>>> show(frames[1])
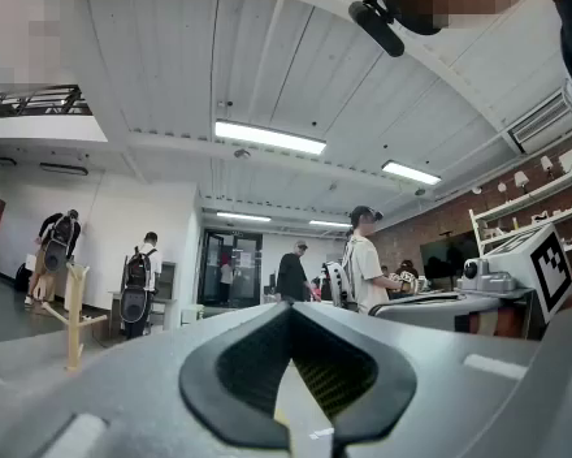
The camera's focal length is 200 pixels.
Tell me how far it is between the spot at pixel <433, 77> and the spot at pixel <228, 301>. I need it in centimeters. 599
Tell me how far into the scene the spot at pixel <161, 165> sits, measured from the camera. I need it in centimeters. 308
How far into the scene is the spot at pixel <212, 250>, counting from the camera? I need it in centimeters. 530
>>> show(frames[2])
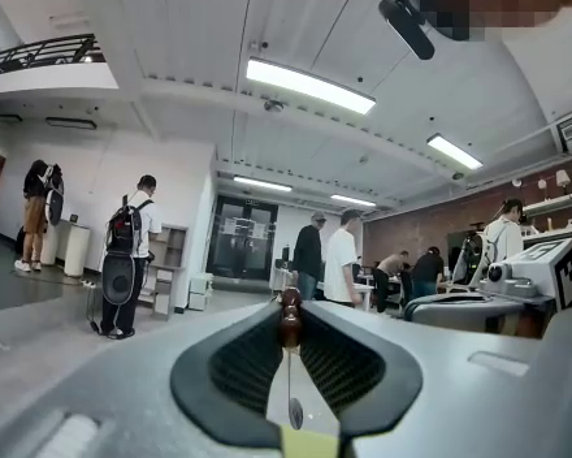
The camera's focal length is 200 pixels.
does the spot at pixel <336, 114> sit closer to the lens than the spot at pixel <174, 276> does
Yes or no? Yes
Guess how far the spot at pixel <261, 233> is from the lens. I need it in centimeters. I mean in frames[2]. 506
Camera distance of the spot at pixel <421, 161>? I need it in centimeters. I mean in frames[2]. 285
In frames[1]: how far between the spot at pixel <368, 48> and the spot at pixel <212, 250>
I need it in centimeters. 539
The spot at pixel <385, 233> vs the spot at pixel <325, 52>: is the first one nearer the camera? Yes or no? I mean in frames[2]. No
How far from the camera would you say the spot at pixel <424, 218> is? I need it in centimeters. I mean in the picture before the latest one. 418
